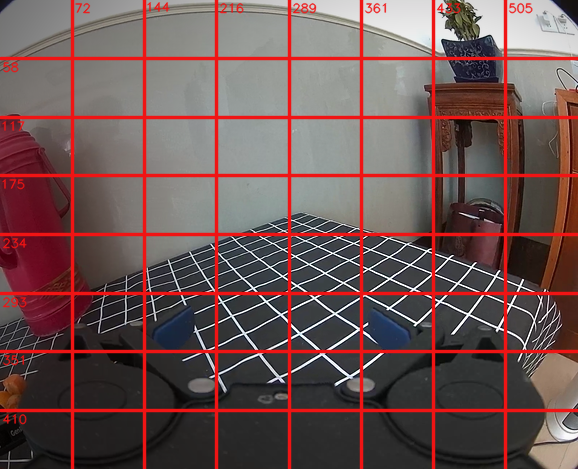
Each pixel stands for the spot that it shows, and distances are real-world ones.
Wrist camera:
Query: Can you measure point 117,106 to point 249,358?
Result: ~48.7 cm
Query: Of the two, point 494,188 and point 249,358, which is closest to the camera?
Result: point 249,358
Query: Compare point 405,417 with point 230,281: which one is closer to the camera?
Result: point 405,417
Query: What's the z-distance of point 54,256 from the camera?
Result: ~29.9 cm
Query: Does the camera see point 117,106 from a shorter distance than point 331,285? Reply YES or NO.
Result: NO
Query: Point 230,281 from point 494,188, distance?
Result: ~111.3 cm
